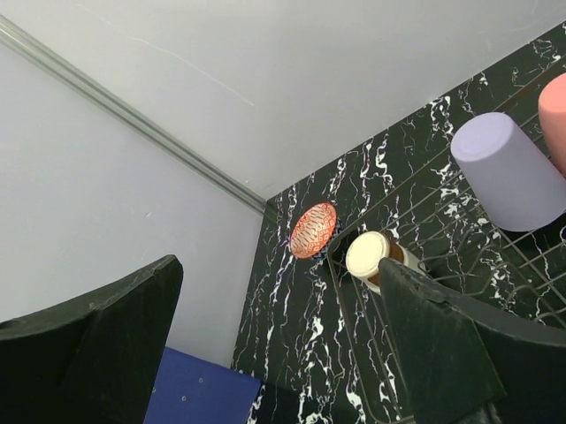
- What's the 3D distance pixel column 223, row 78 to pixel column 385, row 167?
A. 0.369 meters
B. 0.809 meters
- A
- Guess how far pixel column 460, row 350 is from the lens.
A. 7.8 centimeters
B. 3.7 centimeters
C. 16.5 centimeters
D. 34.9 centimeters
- A
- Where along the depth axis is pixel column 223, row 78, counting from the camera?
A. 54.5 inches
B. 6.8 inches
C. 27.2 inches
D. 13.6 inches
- C
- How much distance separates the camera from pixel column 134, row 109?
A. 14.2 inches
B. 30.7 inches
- B
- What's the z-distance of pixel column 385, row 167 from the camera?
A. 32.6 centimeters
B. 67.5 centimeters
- B
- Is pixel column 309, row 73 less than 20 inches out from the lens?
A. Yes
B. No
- B
